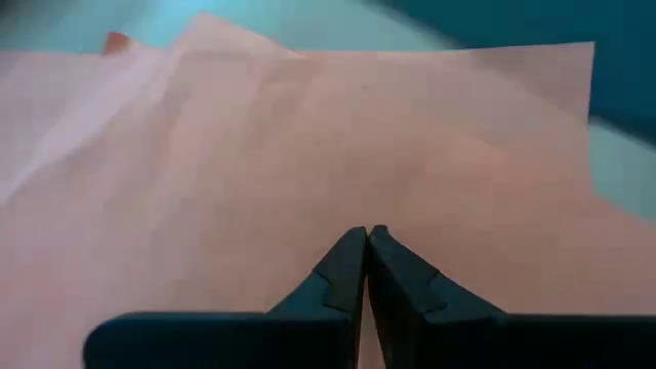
What distance separates the orange sheet seen at x=306, y=133 from the camera?
Options: 19.9 centimeters | 12.4 centimeters | 31.8 centimeters | 7.7 centimeters
Answer:
12.4 centimeters
Assess if the spot at pixel x=300, y=210 is at a larger distance from the camera than the spot at pixel x=107, y=28.
Options: Yes | No
Answer:
No
How far is the orange sheet seen at x=306, y=133 away from the spot at pixel x=455, y=136?
Options: 3.1 centimeters | 5.4 centimeters
Answer:
5.4 centimeters
Need depth of the spot at pixel x=611, y=51 from the camera.
Options: 46.4 centimeters | 5.8 centimeters | 23.1 centimeters | 11.5 centimeters
Answer:
11.5 centimeters
